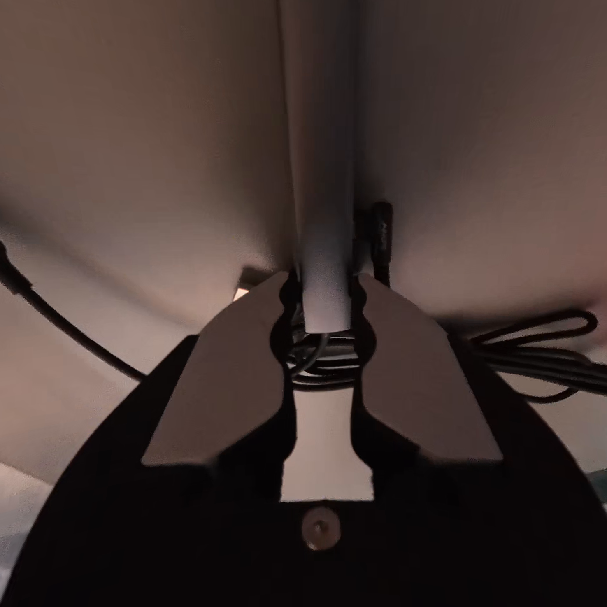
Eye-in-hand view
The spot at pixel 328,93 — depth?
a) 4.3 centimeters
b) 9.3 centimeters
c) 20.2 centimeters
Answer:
b
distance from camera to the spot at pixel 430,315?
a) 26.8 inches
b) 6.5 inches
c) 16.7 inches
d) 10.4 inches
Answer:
b
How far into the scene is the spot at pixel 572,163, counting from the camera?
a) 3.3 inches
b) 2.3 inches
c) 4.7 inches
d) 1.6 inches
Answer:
c
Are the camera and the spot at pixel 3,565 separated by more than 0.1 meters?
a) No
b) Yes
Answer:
b
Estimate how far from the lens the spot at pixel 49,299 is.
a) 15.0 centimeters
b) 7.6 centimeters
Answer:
a
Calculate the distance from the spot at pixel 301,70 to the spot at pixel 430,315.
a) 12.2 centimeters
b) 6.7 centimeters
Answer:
a
